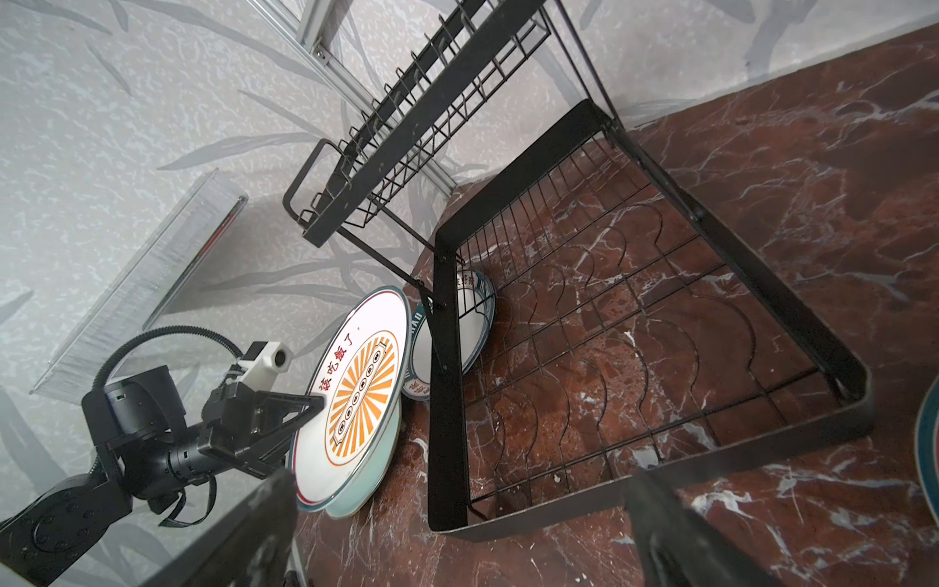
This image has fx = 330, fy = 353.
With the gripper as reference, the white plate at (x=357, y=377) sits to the left.
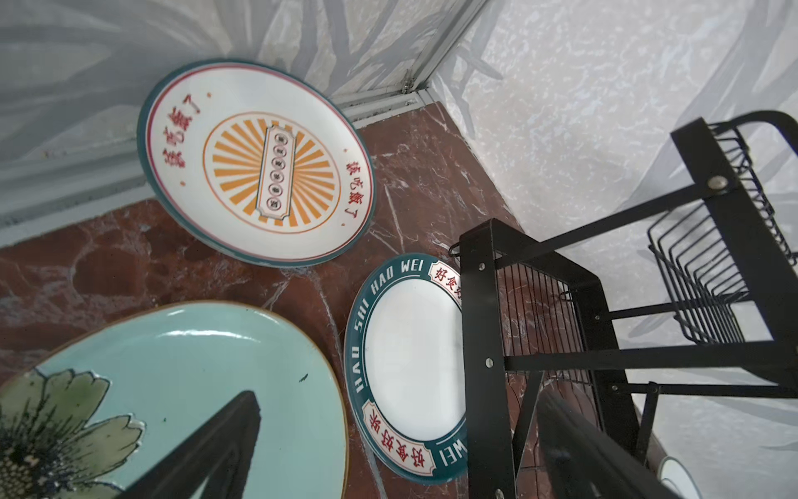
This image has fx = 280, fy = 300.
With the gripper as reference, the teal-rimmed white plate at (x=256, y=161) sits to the left.
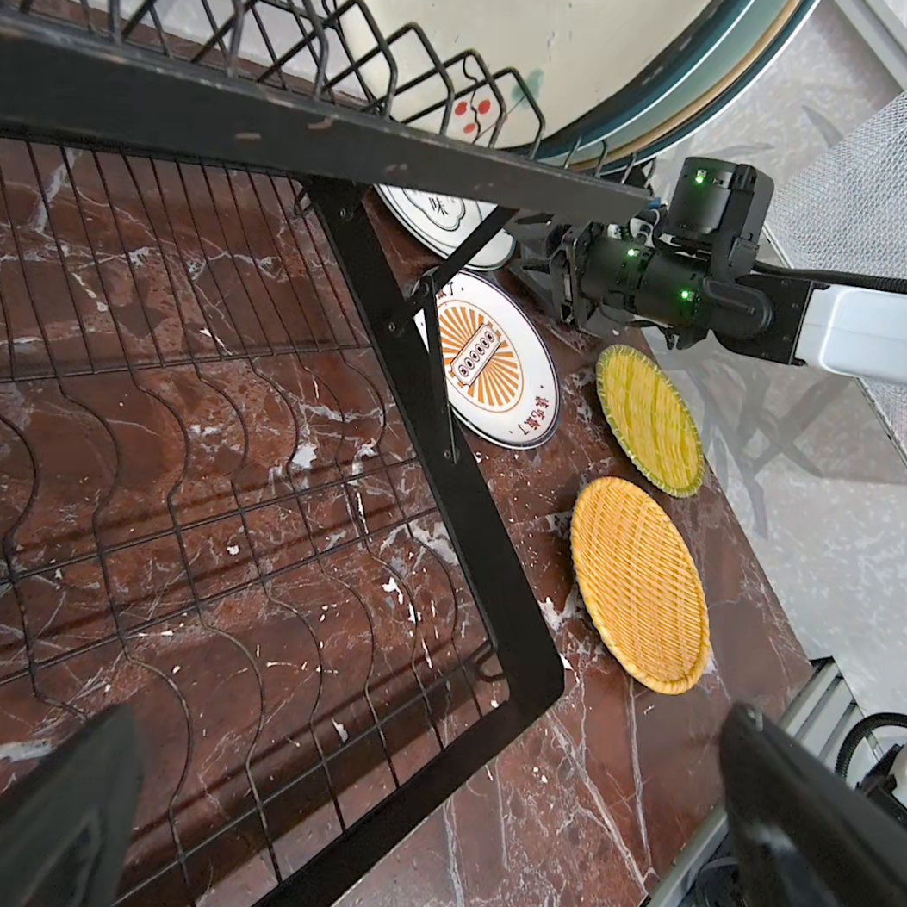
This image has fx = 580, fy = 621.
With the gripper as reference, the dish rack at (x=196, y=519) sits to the left.
